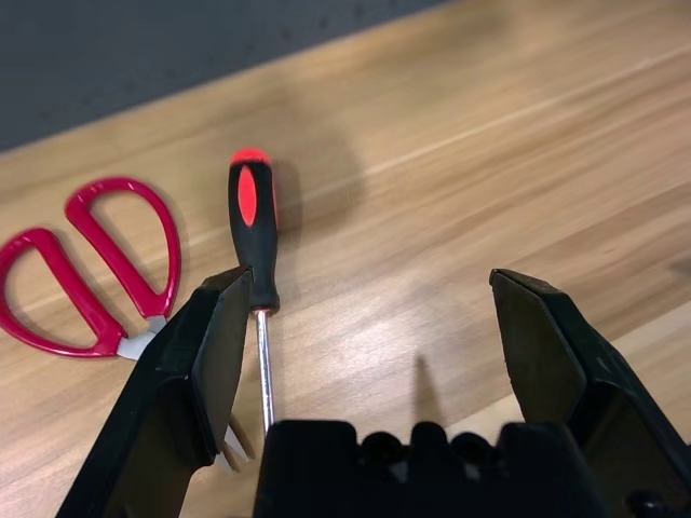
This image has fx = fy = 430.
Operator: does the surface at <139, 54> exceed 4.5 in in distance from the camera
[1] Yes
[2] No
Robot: [1] Yes
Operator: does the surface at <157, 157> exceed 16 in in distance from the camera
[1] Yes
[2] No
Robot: [2] No
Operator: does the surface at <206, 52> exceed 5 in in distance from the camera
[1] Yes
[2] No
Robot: [1] Yes
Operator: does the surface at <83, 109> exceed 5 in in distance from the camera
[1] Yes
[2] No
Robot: [1] Yes
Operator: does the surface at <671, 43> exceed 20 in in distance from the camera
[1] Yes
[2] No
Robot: [2] No
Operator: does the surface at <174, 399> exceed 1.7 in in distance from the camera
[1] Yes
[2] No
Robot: [1] Yes
